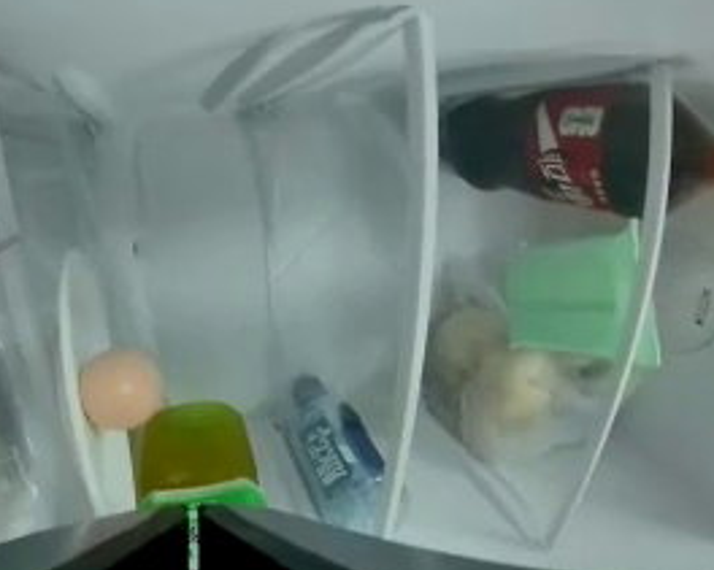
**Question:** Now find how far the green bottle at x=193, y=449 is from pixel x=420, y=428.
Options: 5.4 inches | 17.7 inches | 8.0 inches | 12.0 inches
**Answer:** 12.0 inches

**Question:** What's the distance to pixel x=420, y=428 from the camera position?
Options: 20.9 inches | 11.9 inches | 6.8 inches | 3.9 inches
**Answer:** 20.9 inches

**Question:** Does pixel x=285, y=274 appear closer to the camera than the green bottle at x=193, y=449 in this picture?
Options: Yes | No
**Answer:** No

